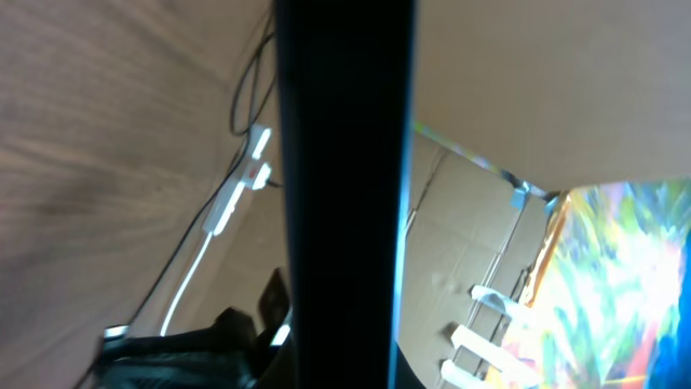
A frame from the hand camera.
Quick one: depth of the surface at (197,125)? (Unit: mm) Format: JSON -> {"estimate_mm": 382}
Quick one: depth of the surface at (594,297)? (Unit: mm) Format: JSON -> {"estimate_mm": 1101}
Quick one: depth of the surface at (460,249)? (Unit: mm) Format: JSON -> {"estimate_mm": 1064}
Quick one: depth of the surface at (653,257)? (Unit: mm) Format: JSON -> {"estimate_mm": 1122}
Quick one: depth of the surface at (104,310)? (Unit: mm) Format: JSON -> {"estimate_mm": 373}
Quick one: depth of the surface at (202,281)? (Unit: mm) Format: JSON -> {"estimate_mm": 824}
